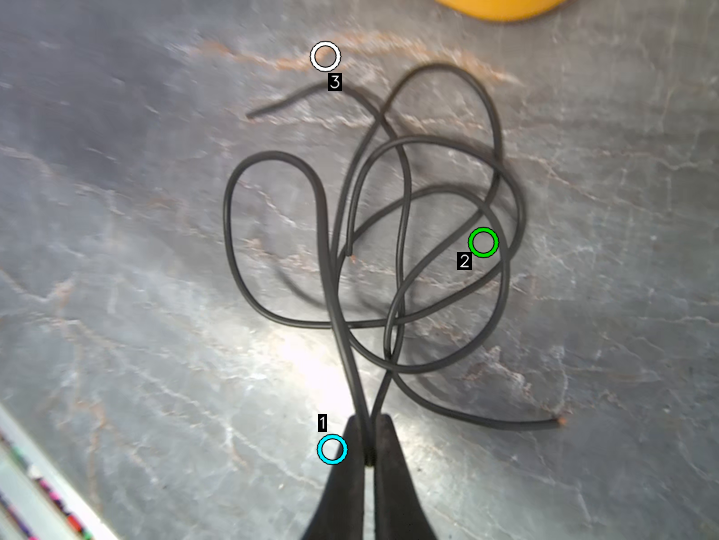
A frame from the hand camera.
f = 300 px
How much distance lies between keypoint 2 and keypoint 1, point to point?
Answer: Approximately 116 millimeters.
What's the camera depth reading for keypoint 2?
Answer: Approximately 134 millimeters.
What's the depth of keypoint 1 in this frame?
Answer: Approximately 149 millimeters.
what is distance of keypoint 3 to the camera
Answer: Approximately 153 millimeters.
